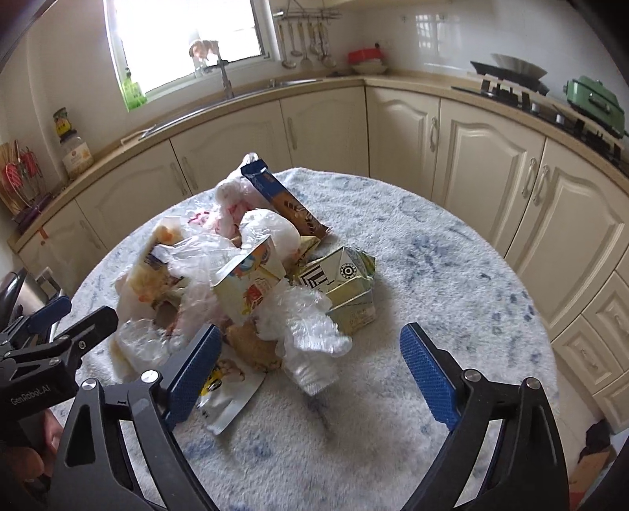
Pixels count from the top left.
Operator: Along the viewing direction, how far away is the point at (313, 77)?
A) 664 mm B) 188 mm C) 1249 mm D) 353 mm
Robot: C
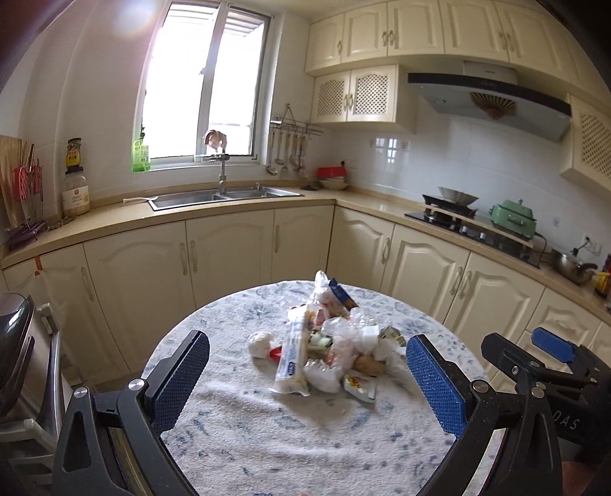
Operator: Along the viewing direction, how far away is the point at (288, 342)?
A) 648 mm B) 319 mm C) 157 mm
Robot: B
